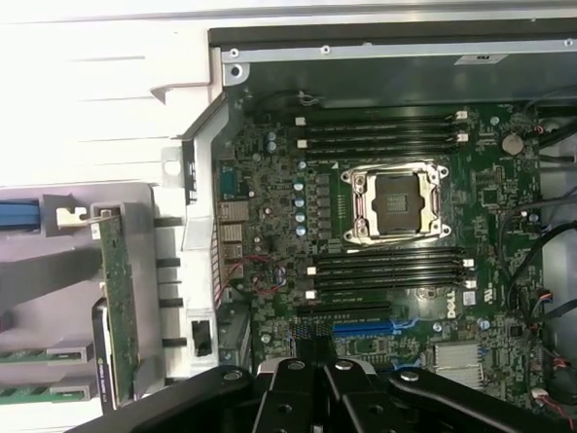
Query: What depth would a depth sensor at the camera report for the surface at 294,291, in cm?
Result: I'd say 36.1 centimetres.
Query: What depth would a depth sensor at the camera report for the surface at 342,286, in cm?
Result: I'd say 36.0 centimetres.
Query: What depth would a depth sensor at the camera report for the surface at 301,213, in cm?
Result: I'd say 35.6 centimetres.
